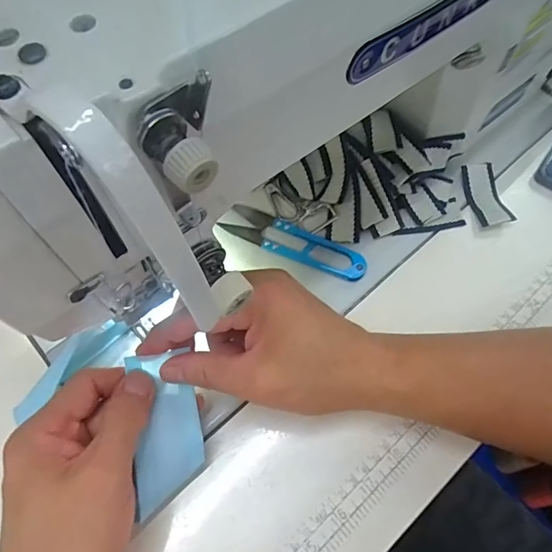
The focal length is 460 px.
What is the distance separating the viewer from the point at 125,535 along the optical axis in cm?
22.9

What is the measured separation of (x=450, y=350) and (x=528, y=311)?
100mm

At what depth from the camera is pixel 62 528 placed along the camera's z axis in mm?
214

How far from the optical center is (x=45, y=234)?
0.490 ft

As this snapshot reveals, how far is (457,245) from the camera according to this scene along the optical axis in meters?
0.361

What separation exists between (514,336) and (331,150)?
7.67 inches

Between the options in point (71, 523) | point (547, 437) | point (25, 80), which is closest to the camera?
point (25, 80)

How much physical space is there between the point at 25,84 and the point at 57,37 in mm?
21

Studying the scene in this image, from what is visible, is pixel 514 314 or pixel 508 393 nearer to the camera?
pixel 508 393

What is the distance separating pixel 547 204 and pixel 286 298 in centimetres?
25.7

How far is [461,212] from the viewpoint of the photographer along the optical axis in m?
0.368

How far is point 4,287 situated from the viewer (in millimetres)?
154

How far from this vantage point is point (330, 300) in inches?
13.44

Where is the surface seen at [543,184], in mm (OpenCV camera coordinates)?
(221, -75, 382)

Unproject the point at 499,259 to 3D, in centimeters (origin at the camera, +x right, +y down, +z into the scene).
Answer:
(17.2, -1.3, 35.6)

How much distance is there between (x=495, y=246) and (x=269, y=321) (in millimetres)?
213

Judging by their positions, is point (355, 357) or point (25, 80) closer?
point (25, 80)

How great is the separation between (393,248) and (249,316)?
15.7cm

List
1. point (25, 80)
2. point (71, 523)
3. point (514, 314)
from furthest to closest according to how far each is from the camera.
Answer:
point (514, 314) > point (71, 523) > point (25, 80)

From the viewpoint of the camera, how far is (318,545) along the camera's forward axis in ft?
0.898

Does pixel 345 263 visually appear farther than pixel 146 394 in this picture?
Yes

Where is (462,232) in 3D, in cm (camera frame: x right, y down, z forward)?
(14.7, -3.4, 36.4)

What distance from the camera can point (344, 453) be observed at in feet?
0.972
